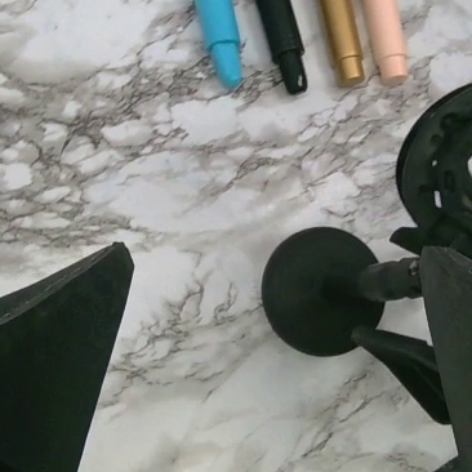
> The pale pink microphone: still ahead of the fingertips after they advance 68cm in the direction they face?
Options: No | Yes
No
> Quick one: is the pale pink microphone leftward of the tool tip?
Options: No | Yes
No
